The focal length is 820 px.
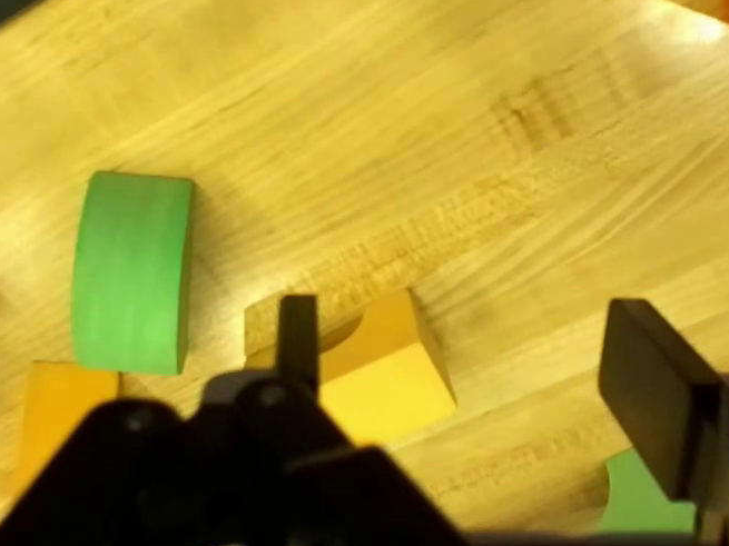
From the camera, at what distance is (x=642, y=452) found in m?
0.153

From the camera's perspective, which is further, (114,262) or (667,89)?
(667,89)

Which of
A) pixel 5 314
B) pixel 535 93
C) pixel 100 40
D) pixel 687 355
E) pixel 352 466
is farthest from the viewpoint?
pixel 5 314

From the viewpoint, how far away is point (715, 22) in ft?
0.927

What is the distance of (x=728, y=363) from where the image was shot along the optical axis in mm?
358

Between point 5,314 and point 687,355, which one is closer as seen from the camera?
point 687,355

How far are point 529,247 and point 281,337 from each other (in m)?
0.197

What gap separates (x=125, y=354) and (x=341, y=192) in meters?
0.098

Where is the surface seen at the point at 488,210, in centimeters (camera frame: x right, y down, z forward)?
(4.7, -2.4, 31.4)

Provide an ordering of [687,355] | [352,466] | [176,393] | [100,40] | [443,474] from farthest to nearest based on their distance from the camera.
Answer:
1. [443,474]
2. [176,393]
3. [100,40]
4. [687,355]
5. [352,466]

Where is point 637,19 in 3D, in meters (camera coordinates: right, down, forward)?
(0.092, -0.086, 0.280)

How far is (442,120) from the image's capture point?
29.3 cm

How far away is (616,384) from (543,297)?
0.173 m

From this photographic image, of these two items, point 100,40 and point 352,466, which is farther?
point 100,40

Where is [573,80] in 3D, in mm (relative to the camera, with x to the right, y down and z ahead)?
(73, -68, 289)

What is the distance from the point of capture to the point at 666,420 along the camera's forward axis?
0.143 metres

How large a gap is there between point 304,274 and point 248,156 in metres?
0.054

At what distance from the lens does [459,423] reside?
0.369 meters

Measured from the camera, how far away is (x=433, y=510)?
9.2cm

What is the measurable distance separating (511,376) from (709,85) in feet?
0.460

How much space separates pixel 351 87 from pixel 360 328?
0.094 m

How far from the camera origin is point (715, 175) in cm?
31.2

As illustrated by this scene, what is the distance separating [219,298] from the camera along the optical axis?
32.4cm
